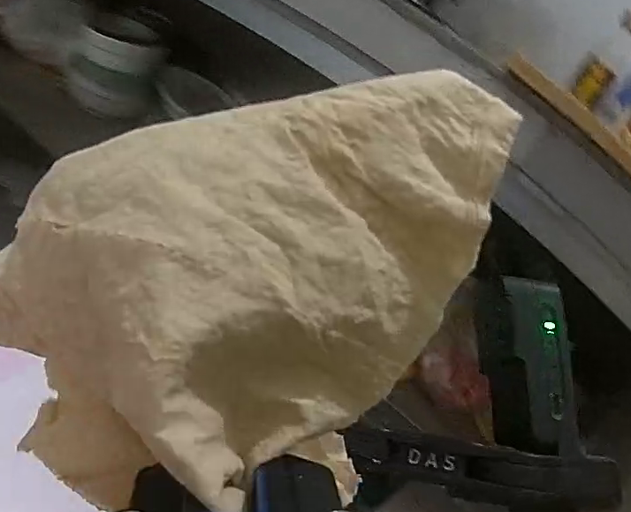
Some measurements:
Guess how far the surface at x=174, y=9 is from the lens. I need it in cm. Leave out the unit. 111.0
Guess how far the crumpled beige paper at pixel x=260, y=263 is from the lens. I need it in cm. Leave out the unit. 9.7
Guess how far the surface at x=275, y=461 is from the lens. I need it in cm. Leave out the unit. 9.5
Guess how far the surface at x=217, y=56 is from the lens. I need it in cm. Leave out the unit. 109.0
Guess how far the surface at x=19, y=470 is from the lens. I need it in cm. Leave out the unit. 24.5
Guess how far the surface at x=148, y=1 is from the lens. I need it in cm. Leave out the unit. 112.3
